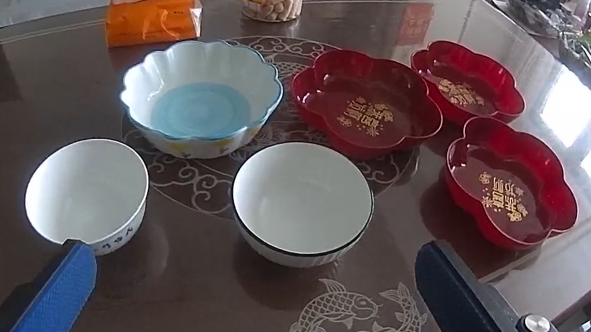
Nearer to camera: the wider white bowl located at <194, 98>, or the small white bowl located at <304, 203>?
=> The small white bowl
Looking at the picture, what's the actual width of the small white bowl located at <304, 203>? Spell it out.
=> Four inches
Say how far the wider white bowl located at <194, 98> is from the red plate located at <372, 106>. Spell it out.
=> Nine inches
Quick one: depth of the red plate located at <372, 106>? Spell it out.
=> Eighteen inches
